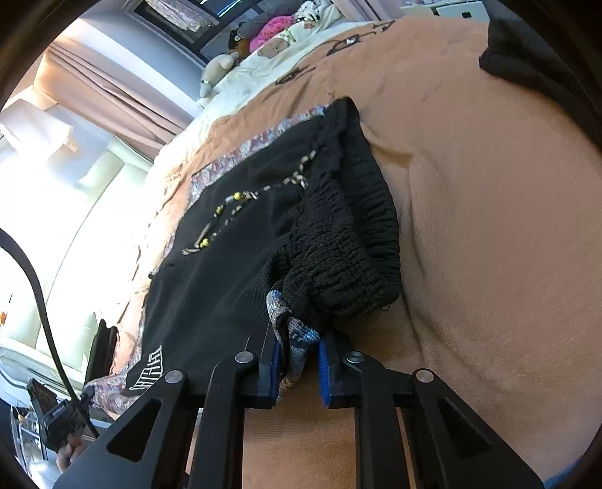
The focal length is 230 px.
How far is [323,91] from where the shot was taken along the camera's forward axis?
1.179ft

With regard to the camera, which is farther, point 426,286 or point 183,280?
point 183,280

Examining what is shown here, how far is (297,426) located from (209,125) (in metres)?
1.05

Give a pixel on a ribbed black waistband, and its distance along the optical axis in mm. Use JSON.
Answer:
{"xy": [358, 245], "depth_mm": 117}

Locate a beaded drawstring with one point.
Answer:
(233, 211)

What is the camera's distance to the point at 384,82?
0.26 m

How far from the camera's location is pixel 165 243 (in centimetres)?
55.6

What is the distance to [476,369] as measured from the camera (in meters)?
0.09

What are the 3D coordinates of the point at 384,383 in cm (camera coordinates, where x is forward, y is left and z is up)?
(6.5, -2.8, -4.1)

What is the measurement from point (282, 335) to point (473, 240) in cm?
12.3

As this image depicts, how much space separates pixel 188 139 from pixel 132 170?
99.0 centimetres

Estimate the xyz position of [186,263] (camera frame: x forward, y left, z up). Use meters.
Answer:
(0.317, 0.165, -0.010)

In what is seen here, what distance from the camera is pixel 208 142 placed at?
0.78 metres

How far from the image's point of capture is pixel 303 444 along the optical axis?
121mm

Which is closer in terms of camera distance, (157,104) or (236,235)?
(236,235)

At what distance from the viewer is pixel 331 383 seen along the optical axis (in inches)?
2.78

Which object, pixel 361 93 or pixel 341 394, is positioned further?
pixel 361 93

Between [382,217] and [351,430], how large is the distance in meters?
0.14

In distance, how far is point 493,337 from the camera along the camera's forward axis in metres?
0.09
